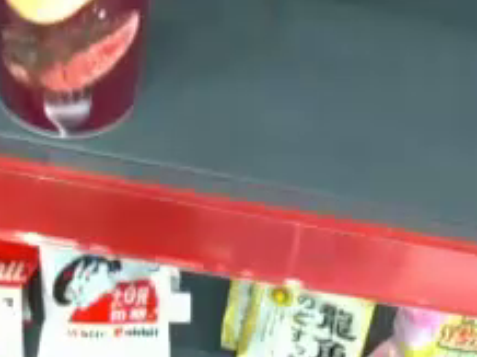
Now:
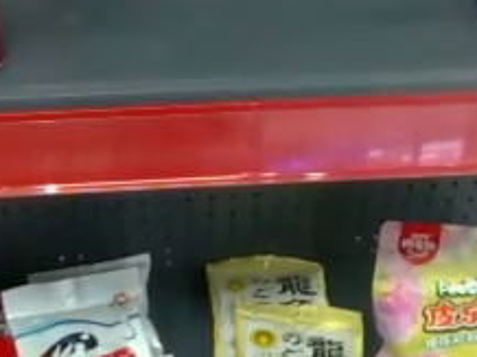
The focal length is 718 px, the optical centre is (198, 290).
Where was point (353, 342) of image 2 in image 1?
[362, 317]
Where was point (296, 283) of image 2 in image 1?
hidden
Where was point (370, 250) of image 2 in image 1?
hidden
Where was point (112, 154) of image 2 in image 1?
[231, 244]
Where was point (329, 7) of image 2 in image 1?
out of view
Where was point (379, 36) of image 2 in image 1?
out of view
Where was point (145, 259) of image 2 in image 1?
hidden
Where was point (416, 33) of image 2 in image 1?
out of view
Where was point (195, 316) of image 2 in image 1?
hidden
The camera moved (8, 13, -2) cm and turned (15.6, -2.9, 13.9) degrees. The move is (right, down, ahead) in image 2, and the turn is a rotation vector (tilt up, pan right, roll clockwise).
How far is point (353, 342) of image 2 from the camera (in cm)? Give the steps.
Match in image 1: (362, 317)
Lens distortion: small
Without the rotation = (362, 317) rotated by (-15.6, 2.9, -13.9) degrees = (435, 471)
Parallax in y = 471 - 342 = 129 px
Pixels from centre = 471 - 290 = 181 px
Depth = (focal length * move down - pixels from centre * move ahead) / parallax = (718 * 13 - 181 * (-2)) / 129 = (9334 - (-362)) / 129 = 9696 / 129 = 75.2 cm
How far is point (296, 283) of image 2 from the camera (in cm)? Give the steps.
Match in image 1: hidden, so can't triangulate
Depth ~ 80.5 cm
